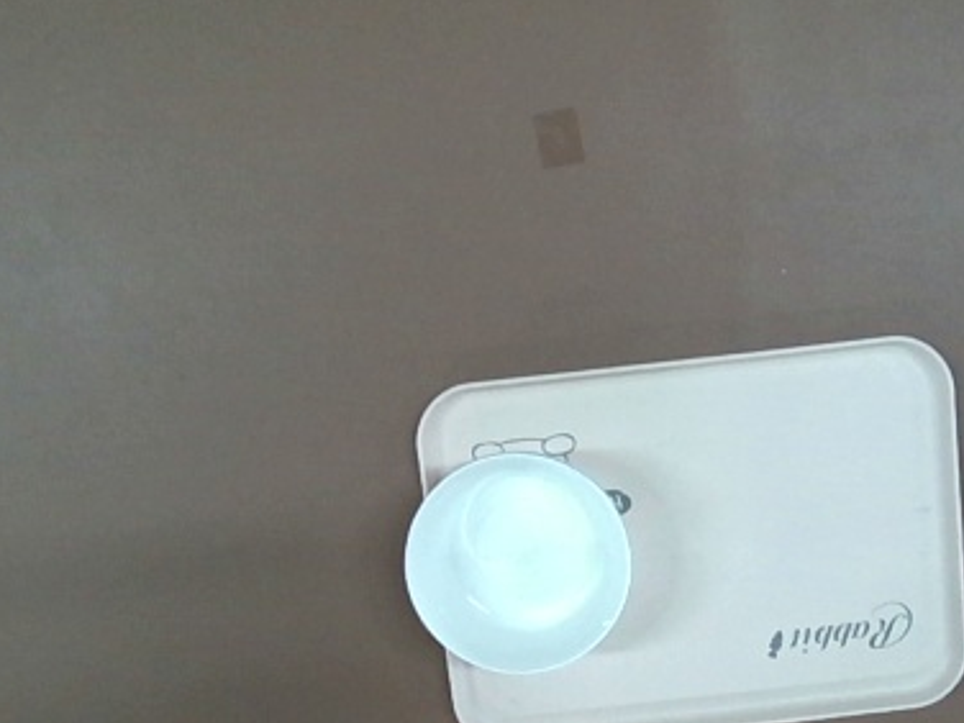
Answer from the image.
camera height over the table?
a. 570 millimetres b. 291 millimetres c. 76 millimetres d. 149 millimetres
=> a. 570 millimetres
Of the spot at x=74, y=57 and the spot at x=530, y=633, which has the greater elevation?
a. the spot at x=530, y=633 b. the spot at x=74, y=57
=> a. the spot at x=530, y=633
